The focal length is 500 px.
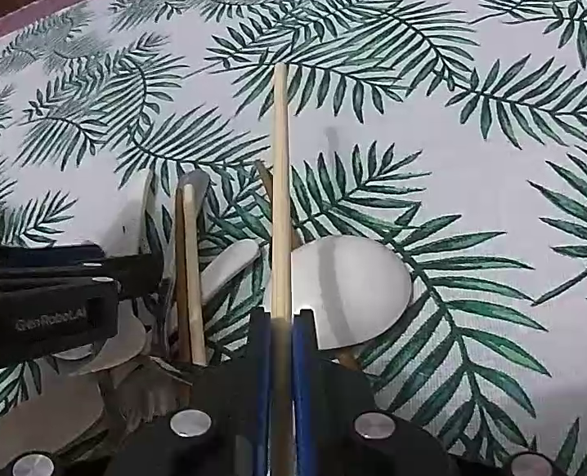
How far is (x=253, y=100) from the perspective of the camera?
0.31 metres

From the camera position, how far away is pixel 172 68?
37.9cm

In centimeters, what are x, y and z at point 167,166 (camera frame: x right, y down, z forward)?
(-7.5, -4.2, 29.2)

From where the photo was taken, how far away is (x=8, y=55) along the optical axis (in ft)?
1.95

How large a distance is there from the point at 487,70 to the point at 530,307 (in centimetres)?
15.2

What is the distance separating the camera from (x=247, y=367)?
100 millimetres

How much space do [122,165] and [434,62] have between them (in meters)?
0.21

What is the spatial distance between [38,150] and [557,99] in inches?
14.69

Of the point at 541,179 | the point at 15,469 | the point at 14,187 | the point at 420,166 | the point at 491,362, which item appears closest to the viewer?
the point at 15,469

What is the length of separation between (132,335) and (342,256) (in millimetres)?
97

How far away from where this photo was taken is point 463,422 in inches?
6.12

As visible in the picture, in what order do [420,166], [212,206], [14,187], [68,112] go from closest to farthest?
[420,166] < [212,206] < [14,187] < [68,112]

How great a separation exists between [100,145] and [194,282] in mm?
178

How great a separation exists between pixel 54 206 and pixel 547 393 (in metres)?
0.30

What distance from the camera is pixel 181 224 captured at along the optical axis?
235 millimetres

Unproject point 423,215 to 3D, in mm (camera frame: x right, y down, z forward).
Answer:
(57, -10, 215)

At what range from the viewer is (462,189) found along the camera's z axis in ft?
0.71

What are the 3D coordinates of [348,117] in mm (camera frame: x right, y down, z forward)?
(31, -66, 271)

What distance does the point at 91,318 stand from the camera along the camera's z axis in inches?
5.49

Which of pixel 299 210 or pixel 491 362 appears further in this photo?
pixel 299 210

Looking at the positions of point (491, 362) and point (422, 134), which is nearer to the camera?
point (491, 362)

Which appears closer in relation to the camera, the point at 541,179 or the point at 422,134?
the point at 541,179

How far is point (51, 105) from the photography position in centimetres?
41.8
